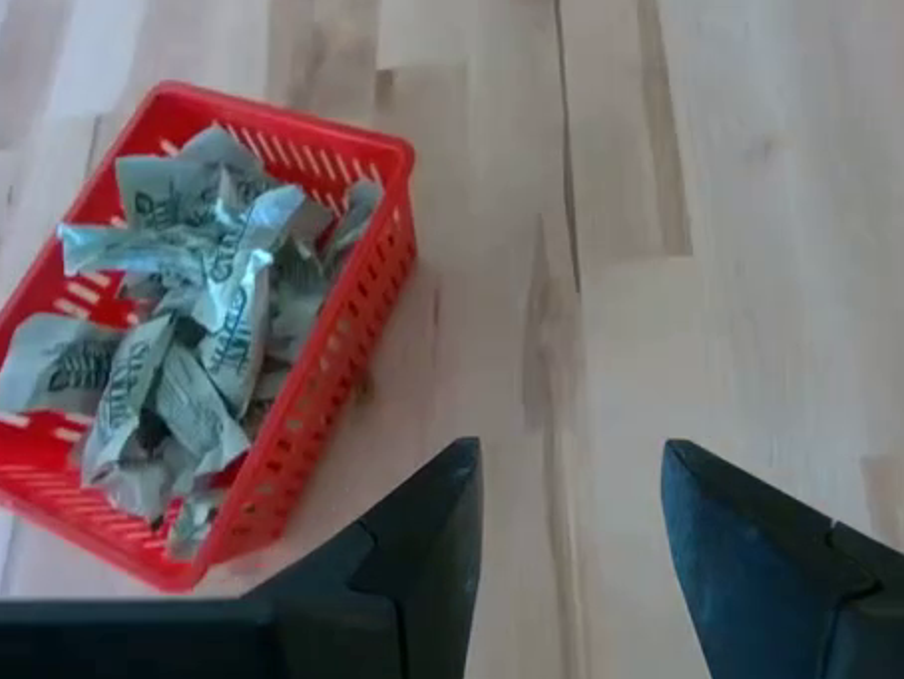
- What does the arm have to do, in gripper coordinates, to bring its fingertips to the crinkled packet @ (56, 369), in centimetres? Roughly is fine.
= left by 16, down by 2, forward by 10
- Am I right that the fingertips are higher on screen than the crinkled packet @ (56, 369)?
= no
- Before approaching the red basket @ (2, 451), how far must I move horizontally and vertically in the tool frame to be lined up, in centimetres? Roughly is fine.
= left by 18, down by 5
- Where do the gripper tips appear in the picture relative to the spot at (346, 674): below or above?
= above
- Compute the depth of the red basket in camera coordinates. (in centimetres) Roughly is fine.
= 21
